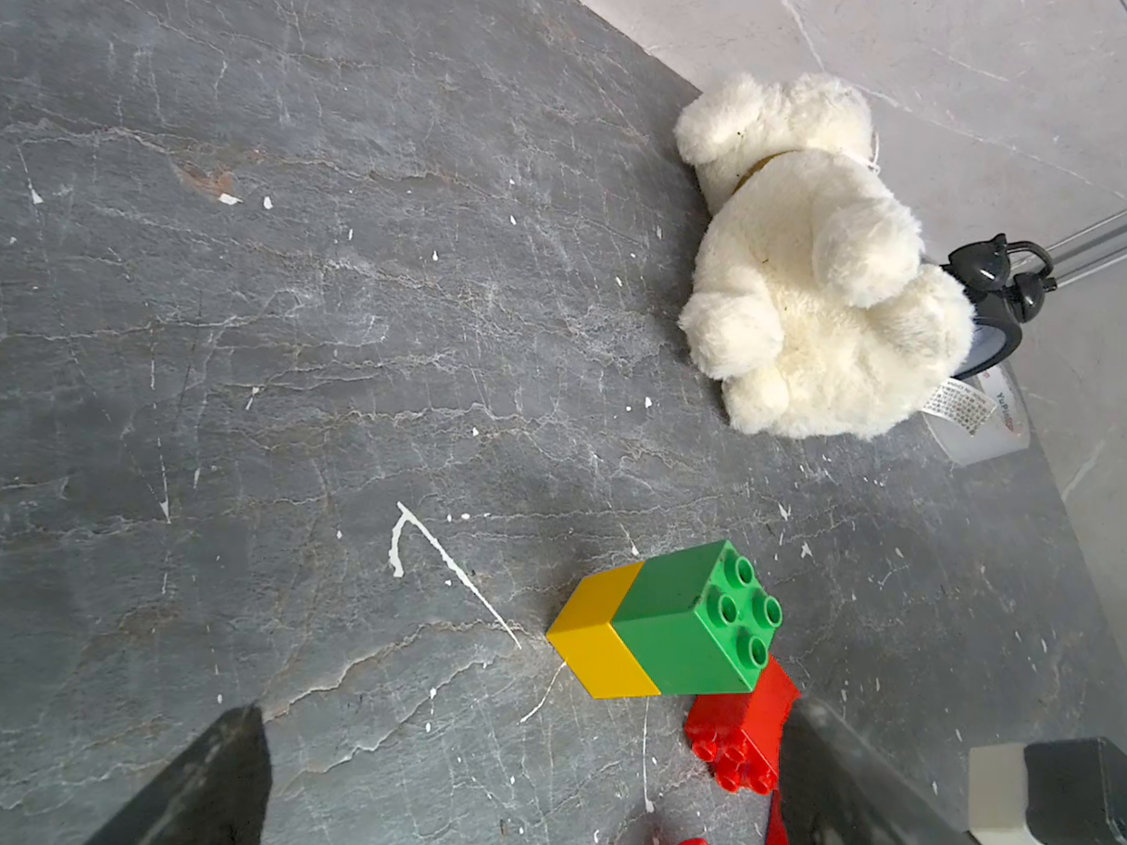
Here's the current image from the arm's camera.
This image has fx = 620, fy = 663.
What does the white plush toy measure lengthwise?
a. 96.9 centimeters b. 46.8 centimeters c. 10.9 centimeters d. 22.6 centimeters

d

